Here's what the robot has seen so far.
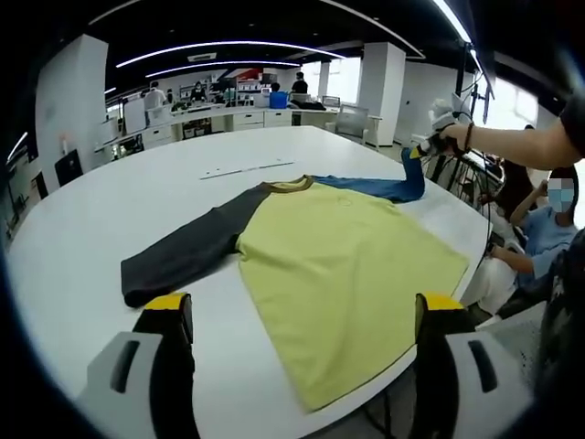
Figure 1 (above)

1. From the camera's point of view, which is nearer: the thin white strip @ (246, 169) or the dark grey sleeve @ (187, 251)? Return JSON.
{"estimate": "dark grey sleeve"}
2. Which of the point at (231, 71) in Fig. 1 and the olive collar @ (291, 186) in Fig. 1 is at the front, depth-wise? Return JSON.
{"estimate": "olive collar @ (291, 186) in Fig. 1"}
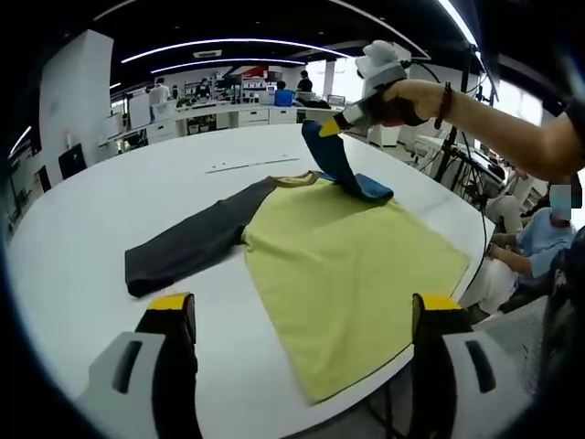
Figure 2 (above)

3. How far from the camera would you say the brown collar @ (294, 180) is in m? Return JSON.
{"estimate_m": 0.447}
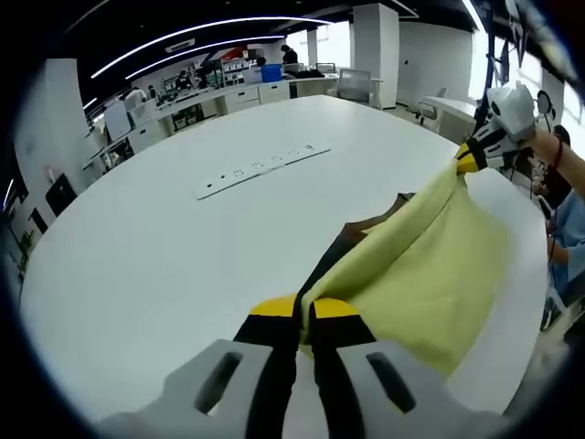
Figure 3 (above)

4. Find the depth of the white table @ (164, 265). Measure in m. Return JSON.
{"estimate_m": 0.207}
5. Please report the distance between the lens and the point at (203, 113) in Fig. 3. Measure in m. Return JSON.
{"estimate_m": 3.512}
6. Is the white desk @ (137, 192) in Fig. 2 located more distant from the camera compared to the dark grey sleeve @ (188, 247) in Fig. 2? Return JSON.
{"estimate": true}
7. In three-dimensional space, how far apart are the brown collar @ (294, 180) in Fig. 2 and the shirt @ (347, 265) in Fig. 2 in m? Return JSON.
{"estimate_m": 0.253}
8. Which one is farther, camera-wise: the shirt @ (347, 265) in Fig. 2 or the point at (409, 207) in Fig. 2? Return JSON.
{"estimate": "point at (409, 207) in Fig. 2"}
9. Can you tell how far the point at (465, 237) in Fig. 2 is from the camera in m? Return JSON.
{"estimate_m": 0.335}
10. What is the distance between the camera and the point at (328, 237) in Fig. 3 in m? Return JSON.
{"estimate_m": 0.232}
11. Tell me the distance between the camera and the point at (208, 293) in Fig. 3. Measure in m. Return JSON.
{"estimate_m": 0.182}
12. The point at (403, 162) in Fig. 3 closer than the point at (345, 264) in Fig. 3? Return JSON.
{"estimate": false}
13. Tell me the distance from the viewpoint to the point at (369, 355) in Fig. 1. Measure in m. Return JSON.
{"estimate_m": 0.162}
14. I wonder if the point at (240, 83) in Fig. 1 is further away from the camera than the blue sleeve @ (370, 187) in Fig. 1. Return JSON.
{"estimate": true}
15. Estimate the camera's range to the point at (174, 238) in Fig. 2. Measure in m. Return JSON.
{"estimate_m": 0.268}
